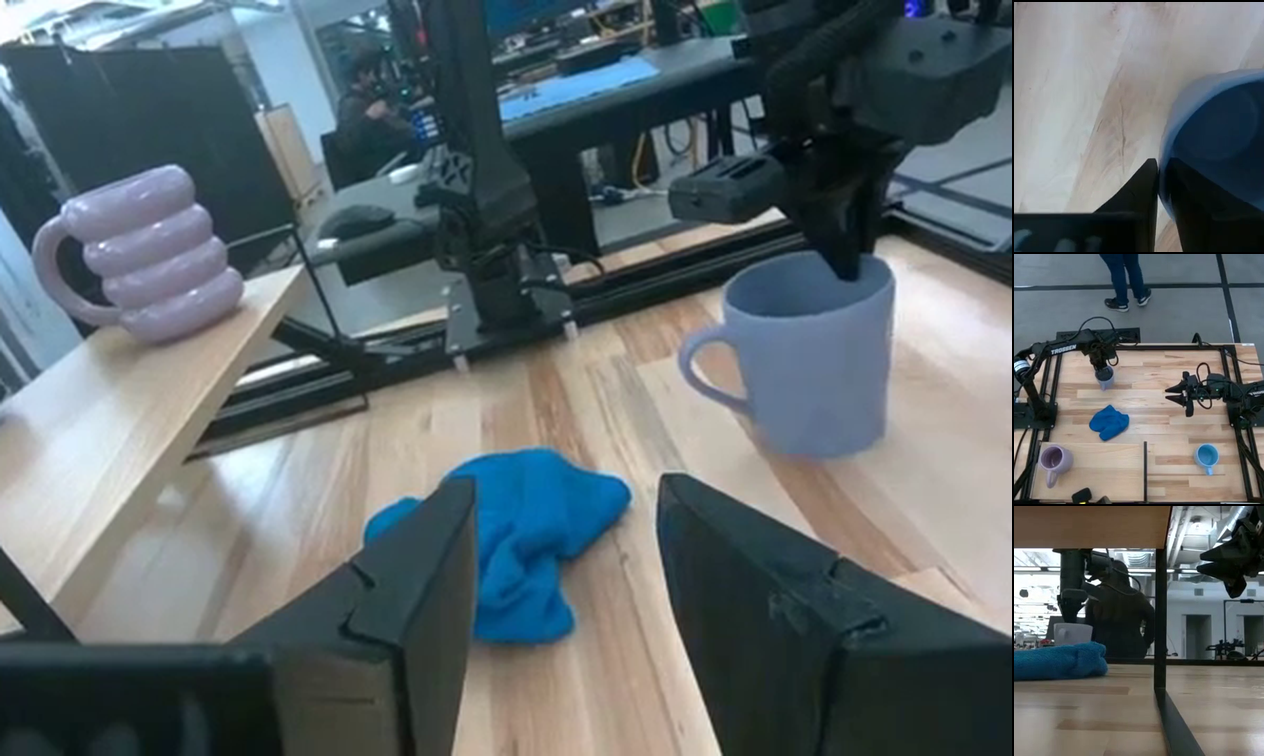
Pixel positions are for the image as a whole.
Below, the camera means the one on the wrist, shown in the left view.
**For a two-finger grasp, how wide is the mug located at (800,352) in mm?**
Probably around 107 millimetres.

